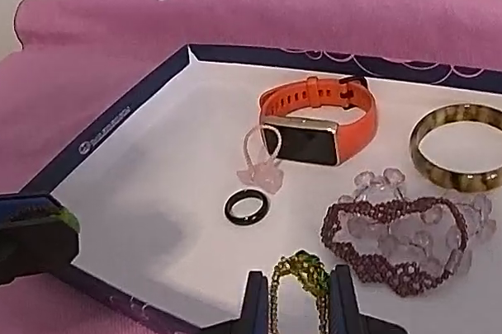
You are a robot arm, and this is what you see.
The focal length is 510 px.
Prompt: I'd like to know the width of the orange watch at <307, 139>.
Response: roughly 2.4 in

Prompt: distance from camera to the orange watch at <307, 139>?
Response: Somewhere near 10.2 in.

